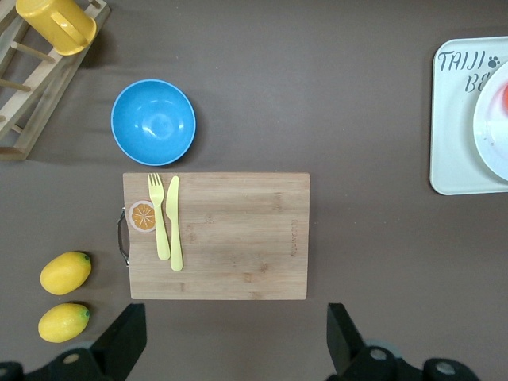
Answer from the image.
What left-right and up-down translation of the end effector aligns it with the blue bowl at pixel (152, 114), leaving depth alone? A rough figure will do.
Left by 164 millimeters, then up by 164 millimeters
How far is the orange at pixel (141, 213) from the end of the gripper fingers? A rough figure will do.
426 millimeters
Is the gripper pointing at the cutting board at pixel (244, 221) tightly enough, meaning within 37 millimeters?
Yes
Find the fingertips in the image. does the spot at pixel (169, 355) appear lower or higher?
Lower
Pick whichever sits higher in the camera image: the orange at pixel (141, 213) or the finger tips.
The orange at pixel (141, 213)
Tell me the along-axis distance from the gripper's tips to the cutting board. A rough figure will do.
386 millimeters
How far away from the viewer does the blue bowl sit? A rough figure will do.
515 millimeters
